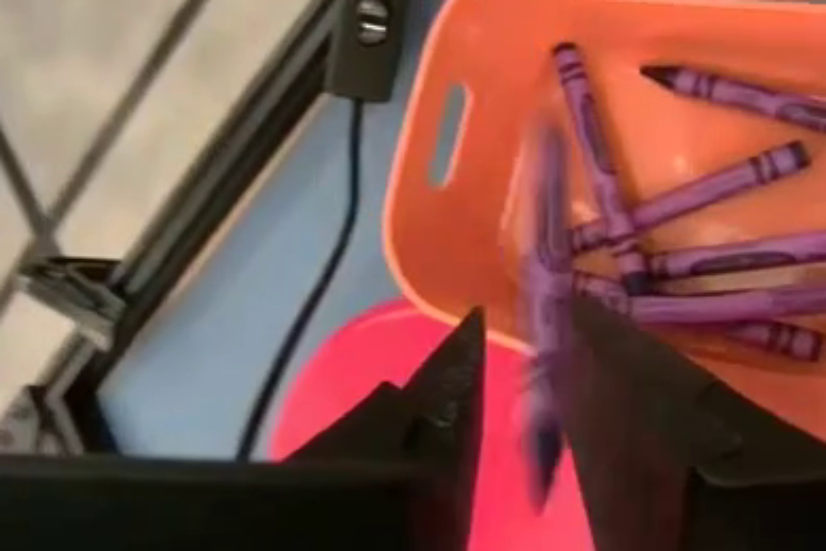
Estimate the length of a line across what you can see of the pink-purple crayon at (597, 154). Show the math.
True size ~ 8.4 cm
Edges: (563, 43), (640, 294)
Apparent size = sqrt((640 - 563)**2 + (294 - 43)**2) = 263 px
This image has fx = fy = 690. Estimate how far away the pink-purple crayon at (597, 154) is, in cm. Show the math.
Distance from the camera = focal length * true size / apparent size = 690 * 8.4 / 263 = 22.0 cm
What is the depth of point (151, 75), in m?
1.635
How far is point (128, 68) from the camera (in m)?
1.694
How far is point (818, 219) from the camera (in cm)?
19.5
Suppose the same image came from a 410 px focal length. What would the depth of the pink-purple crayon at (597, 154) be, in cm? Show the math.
Distance from the camera = focal length * true size / apparent size = 410 * 8.4 / 263 = 13.1 cm
